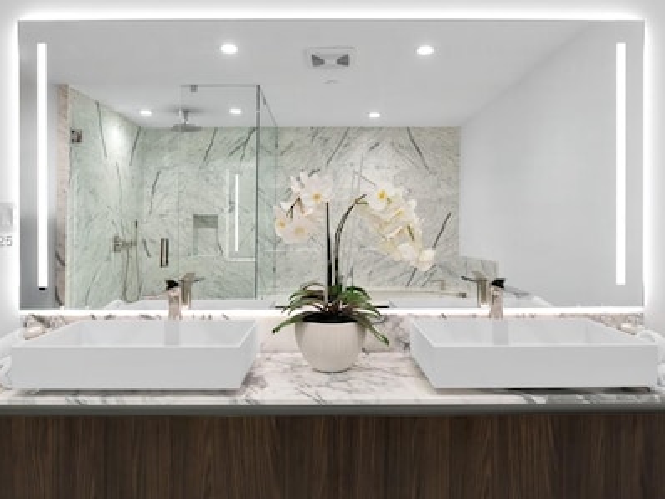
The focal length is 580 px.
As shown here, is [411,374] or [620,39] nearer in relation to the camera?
[411,374]

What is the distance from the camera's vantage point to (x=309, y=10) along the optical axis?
6.83 ft

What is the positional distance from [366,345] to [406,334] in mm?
154

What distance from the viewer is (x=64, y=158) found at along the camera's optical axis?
82.9 inches

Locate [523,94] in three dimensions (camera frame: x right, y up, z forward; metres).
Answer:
(0.70, 0.57, 2.10)

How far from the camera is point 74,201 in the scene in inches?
83.0

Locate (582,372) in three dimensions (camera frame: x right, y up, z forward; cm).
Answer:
(65, -32, 152)

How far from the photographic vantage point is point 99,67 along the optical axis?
2.08 meters

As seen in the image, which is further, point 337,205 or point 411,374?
point 337,205

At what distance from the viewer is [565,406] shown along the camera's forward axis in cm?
151

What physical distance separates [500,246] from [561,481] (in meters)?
0.87

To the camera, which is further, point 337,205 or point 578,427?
point 337,205

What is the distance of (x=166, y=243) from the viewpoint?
209cm

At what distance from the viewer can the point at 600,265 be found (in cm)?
212

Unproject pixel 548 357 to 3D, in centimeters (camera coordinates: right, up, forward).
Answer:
(57, -28, 152)

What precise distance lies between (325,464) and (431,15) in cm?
156

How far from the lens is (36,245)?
2.11 m

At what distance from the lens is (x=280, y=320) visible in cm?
210

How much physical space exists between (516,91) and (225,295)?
1.30 m

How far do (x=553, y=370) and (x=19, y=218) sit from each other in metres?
1.86

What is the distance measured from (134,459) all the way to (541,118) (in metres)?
1.74
